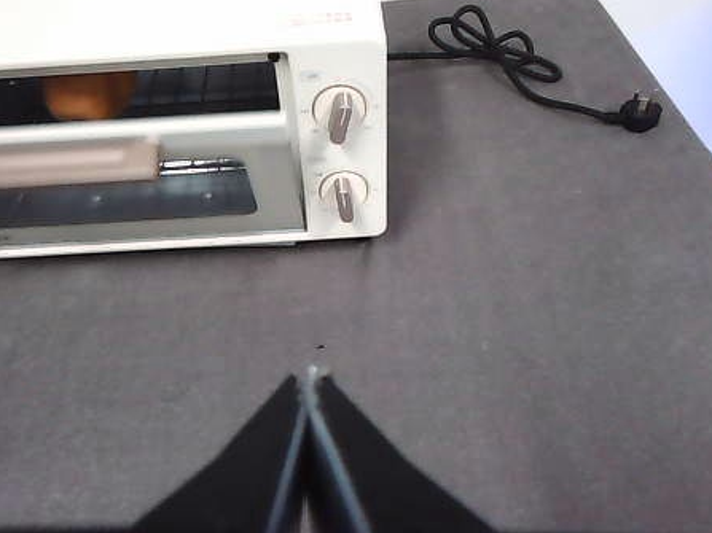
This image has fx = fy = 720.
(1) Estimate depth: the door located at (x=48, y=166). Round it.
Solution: 0.45 m.
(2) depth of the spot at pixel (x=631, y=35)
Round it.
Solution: 0.99 m.
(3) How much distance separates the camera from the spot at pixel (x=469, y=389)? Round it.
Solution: 0.51 m.
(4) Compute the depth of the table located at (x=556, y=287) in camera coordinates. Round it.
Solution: 0.58 m.
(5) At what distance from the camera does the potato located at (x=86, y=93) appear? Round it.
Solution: 0.52 m.
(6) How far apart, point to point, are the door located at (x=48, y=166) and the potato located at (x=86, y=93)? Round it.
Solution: 0.10 m.
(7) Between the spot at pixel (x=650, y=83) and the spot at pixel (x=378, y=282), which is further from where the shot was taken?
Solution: The spot at pixel (x=650, y=83).
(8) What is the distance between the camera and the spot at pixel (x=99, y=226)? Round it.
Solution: 0.56 m.
